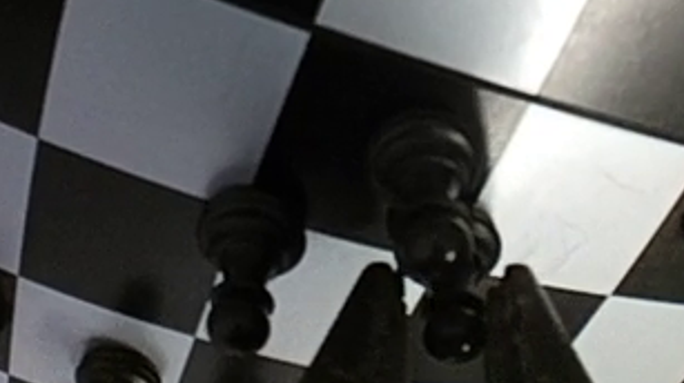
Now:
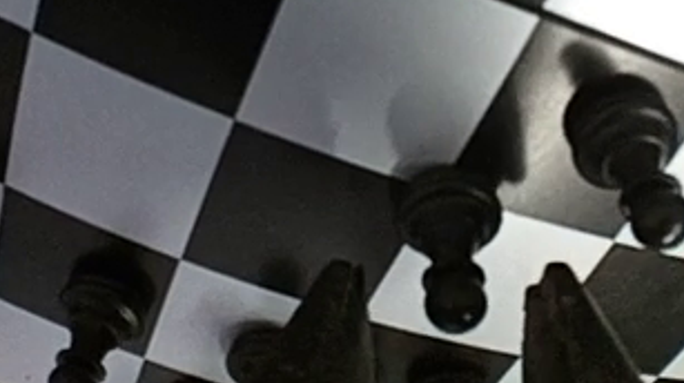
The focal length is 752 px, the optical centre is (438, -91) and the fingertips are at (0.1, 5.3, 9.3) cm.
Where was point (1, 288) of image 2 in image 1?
out of view
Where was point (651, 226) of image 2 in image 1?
[423, 256]
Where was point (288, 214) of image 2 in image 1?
[106, 233]
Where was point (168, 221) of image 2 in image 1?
[1, 239]
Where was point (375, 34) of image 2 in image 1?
[152, 52]
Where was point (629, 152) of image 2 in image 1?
[415, 175]
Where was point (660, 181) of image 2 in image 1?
[439, 206]
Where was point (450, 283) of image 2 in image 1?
[233, 310]
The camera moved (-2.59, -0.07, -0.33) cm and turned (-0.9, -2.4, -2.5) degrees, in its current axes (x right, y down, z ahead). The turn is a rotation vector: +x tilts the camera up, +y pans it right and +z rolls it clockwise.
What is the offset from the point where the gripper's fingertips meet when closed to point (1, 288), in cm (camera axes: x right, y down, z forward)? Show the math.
Same point in image 1: out of view, so can't triangulate
Depth ≈ 11.0 cm
Right of the camera ≈ -8.0 cm
Down from the camera ≈ 7.0 cm
From the fingertips = (right, down, depth) - fingertips = (-8.0, 7.0, 11.0) - (0.1, 5.3, 9.3) = (-8.1, 1.7, 1.7) cm
Between the fingers? no
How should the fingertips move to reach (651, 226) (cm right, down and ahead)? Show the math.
Same point in image 1: (423, 256)
Lens distortion: too large to triangulate
Depth ≈ 8.4 cm
Right of the camera ≈ 2.6 cm
Down from the camera ≈ 3.9 cm
From the fingertips = (right, down, depth) - fingertips = (2.6, 3.9, 8.4) - (0.1, 5.3, 9.3) = (2.5, -1.4, -0.9) cm
Between the fingers? maybe
